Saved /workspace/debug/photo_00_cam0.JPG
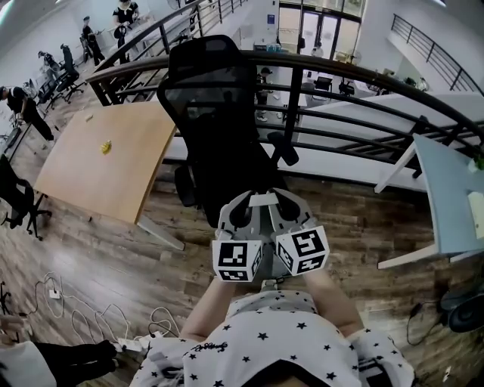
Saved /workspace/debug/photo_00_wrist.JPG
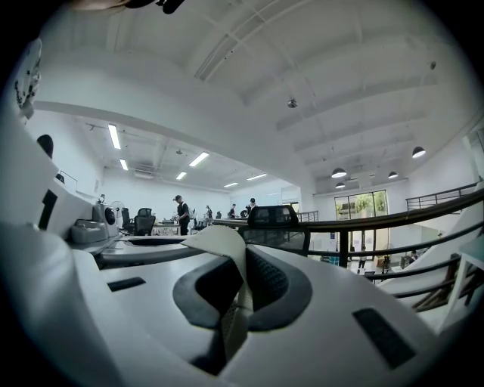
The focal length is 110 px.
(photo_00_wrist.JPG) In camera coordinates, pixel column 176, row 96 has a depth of 1.34 metres.
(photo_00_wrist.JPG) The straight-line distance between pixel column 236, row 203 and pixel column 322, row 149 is 4.74 metres.
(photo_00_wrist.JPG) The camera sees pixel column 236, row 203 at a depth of 6.04 metres.
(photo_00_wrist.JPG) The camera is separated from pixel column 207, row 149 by 1.91 metres.
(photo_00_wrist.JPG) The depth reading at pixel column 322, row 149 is 3.86 metres.
